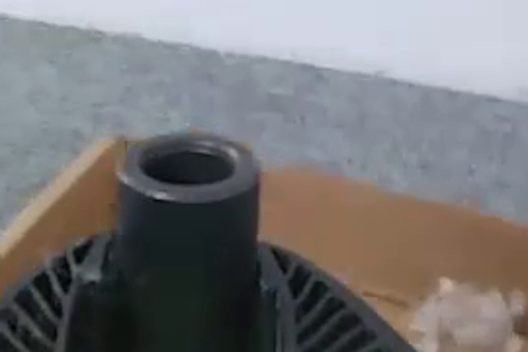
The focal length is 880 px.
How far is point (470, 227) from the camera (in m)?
0.26
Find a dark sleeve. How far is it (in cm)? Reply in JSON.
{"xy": [186, 198], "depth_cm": 10.5}
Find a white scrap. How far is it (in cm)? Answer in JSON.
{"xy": [468, 309], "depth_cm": 25.6}
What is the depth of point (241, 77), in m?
0.42
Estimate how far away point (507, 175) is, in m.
0.35
